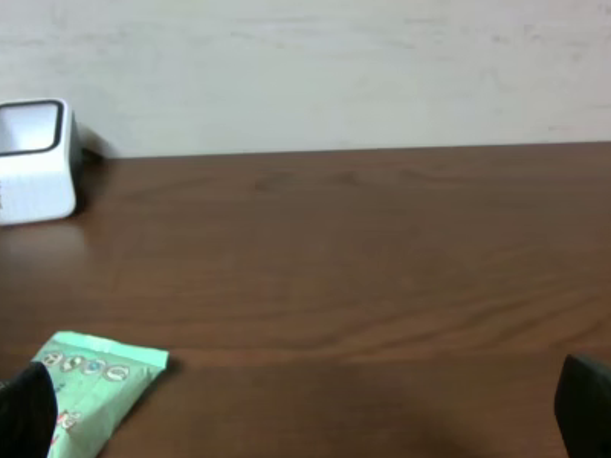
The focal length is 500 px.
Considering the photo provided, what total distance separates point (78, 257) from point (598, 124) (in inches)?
24.35

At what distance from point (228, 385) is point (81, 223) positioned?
25.8cm

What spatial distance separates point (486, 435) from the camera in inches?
10.57

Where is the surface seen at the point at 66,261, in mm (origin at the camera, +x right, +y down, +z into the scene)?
(-201, 28, 414)

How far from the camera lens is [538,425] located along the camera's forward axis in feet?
0.899

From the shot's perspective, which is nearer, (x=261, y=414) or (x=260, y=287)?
(x=261, y=414)

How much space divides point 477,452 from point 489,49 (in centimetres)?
46.3

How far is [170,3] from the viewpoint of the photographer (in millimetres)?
520

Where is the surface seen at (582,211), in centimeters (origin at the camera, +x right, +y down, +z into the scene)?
(26.8, -1.7, 48.1)

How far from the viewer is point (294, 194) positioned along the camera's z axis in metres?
0.514

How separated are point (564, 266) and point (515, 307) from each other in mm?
76

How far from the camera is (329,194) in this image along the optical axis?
1.682 ft

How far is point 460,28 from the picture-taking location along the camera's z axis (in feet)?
1.818

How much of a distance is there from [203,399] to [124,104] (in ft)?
1.315

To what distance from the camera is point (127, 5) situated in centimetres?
51.7

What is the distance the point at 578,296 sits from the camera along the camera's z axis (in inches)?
14.53

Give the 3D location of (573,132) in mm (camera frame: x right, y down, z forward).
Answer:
(339, -123, 626)

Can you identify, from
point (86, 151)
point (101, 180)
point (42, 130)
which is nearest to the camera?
point (42, 130)

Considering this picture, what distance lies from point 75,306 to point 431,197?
341 millimetres

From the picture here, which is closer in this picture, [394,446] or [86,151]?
[394,446]

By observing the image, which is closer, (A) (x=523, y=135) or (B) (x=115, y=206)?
(B) (x=115, y=206)

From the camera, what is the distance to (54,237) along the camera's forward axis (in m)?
0.447

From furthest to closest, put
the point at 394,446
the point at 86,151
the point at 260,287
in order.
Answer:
the point at 86,151 → the point at 260,287 → the point at 394,446
